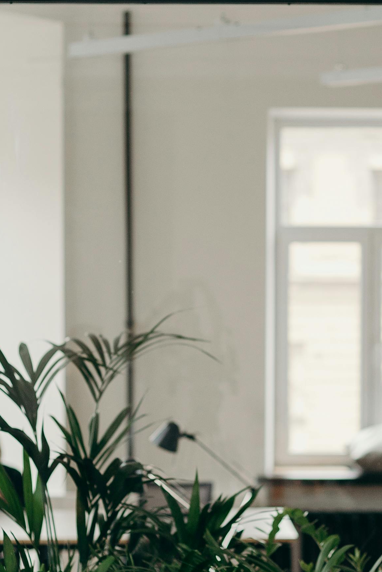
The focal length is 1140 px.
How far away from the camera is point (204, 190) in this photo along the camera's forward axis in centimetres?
320

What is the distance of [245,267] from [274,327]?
0.19 m

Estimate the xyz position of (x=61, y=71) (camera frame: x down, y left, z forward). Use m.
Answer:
(-0.60, 0.36, 3.19)

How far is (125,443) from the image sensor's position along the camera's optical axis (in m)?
3.19

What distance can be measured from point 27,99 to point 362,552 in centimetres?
157

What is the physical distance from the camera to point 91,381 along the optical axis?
3196mm

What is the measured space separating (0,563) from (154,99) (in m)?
1.32

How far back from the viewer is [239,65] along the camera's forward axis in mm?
3188

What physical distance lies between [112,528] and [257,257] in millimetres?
850

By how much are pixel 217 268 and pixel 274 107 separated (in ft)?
1.59

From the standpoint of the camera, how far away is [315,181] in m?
3.19

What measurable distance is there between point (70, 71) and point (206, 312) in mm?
777

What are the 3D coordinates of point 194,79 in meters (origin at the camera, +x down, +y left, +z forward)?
(-0.58, -0.01, 3.19)

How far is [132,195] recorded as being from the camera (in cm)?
320

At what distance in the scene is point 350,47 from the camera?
3170 mm

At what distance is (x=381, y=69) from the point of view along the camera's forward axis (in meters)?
3.17

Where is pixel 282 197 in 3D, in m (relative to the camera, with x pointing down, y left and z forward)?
(-0.25, -0.26, 3.20)

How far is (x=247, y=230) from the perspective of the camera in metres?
3.21
